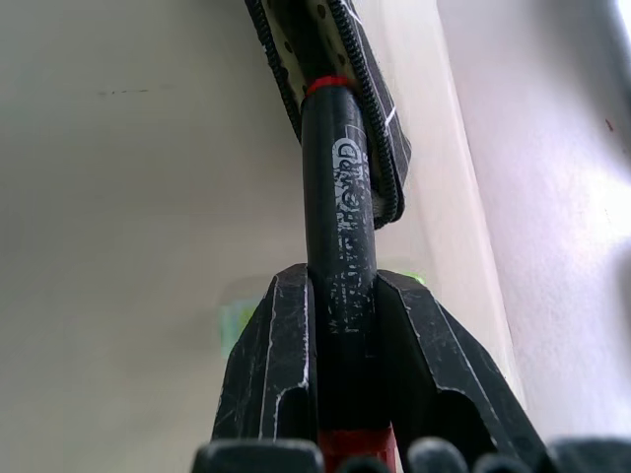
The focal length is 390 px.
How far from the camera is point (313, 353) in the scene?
65mm

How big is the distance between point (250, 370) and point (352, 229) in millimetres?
43

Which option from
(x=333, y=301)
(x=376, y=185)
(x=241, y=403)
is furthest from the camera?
(x=376, y=185)

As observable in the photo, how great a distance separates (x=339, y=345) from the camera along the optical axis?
0.080 meters

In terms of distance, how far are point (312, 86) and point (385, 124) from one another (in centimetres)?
2.4

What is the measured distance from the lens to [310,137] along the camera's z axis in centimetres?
10.4

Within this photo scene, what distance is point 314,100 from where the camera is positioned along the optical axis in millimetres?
106

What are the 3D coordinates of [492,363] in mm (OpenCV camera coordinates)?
(30, 21, 63)

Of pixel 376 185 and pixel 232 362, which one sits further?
pixel 376 185

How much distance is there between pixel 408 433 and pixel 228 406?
3.1 cm

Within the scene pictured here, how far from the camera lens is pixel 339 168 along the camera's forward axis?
9.7 centimetres

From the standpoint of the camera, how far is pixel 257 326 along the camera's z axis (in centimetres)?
6.9

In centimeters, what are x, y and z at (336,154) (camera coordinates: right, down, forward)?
(0.7, -2.1, 9.9)

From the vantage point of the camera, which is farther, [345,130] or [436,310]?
[345,130]

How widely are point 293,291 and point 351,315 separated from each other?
0.045 feet

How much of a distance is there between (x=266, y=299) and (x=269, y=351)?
0.016 metres

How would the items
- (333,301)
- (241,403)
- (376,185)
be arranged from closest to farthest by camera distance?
1. (241,403)
2. (333,301)
3. (376,185)

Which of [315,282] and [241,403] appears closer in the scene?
[241,403]

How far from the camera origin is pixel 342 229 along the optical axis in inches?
3.58

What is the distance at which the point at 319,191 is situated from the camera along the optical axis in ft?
0.314

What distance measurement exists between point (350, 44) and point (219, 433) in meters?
0.099

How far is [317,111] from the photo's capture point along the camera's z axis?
0.342 feet

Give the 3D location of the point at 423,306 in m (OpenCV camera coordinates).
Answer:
(0.021, 0.013, 0.072)
